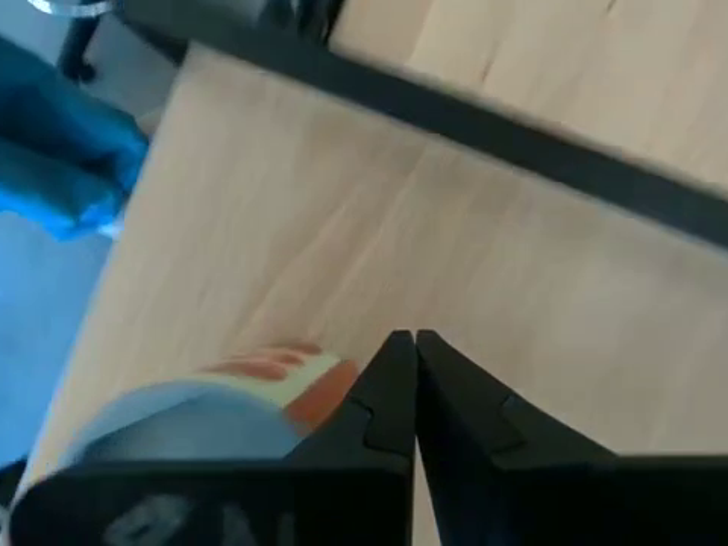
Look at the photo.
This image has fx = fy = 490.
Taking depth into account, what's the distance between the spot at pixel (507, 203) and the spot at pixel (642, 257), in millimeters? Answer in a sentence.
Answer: A straight line from the spot at pixel (507, 203) to the spot at pixel (642, 257) would be 38 mm long.
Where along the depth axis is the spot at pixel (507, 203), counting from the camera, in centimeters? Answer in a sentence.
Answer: The estimated depth of the spot at pixel (507, 203) from the camera is 13.8 cm.
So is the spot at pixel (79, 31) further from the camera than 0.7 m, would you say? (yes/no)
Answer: Yes
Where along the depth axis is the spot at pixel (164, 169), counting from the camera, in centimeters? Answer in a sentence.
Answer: The spot at pixel (164, 169) appears at a camera distance of 15.7 cm.
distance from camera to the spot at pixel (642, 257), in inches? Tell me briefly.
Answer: The depth of the spot at pixel (642, 257) is 5.2 in.
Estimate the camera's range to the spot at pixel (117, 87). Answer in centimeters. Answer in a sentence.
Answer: The camera is separated from the spot at pixel (117, 87) by 116.0 cm.
